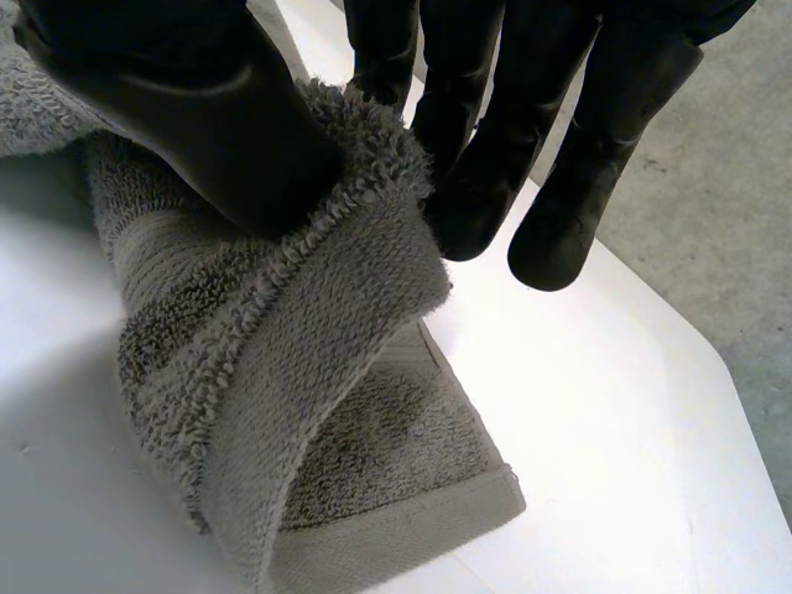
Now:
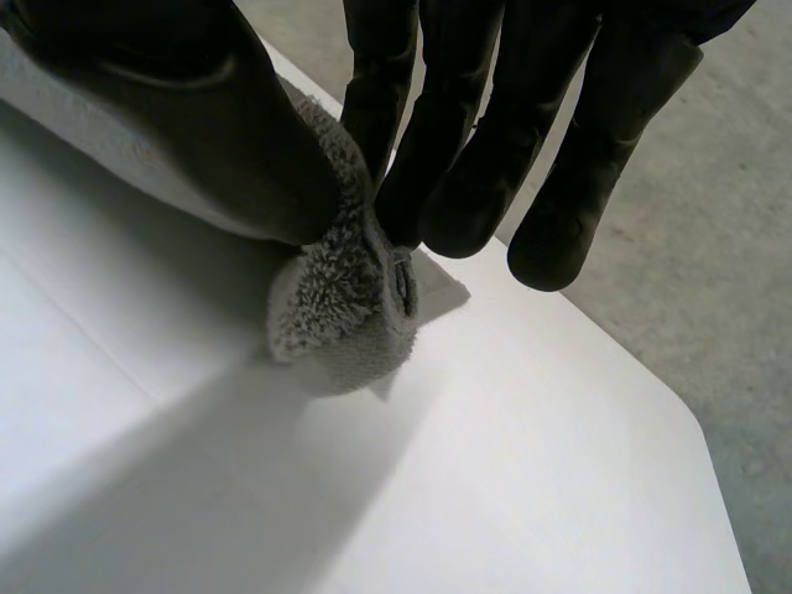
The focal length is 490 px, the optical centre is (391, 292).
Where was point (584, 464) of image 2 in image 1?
[626, 392]
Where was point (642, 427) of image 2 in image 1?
[676, 362]
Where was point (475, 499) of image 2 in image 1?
[525, 417]
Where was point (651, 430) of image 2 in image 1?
[683, 365]
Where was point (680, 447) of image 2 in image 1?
[711, 383]
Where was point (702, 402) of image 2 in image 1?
[728, 343]
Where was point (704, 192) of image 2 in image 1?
[750, 116]
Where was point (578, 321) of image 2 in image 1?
[605, 256]
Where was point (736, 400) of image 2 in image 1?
[765, 340]
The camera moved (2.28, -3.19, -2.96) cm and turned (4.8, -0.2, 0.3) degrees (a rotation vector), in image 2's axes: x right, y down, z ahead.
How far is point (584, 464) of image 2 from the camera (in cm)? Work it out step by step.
In image 1: (626, 392)
Lens distortion: small
Corrected for the turn = (626, 392) rotated by (-4.8, 0.2, -0.3) degrees = (634, 435)
Shift in x = 634 - 584 = 50 px
Pixels from centre = 634 - 391 = 243 px
Depth = (focal length · move right - pixels from centre · move ahead) / shift = (490 · 2.28 - 243 · (-2.96)) / 50 = (1117.2 - (-719.28)) / 50 = 1836.48 / 50 = 36.7 cm
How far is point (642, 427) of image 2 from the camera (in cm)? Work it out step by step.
In image 1: (676, 362)
Lens distortion: small
Corrected for the turn = (676, 362) rotated by (-4.8, 0.2, -0.3) degrees = (683, 403)
Shift in x = 683 - 642 = 41 px
Pixels from centre = 683 - 391 = 292 px
Depth = (focal length · move right - pixels from centre · move ahead) / shift = (490 · 2.28 - 292 · (-2.96)) / 41 = (1117.2 - (-864.32)) / 41 = 1981.52 / 41 = 48.3 cm
